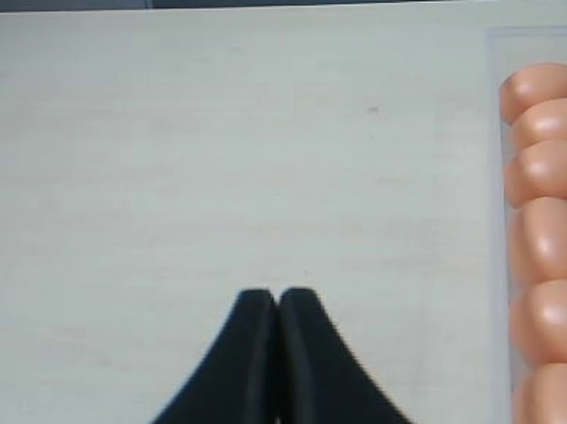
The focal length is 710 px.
From the lens, point [287, 365] is about 9.5 cm away.
Seen from the camera, point [94, 372] lies at a depth of 34.5 cm.
Point [443, 342] is at a depth of 34.9 cm.
The camera depth at point [68, 161] is 49.6 cm.
The estimated depth of point [298, 125] from the camera is 51.2 cm.
Point [442, 108] is at a depth of 51.7 cm.
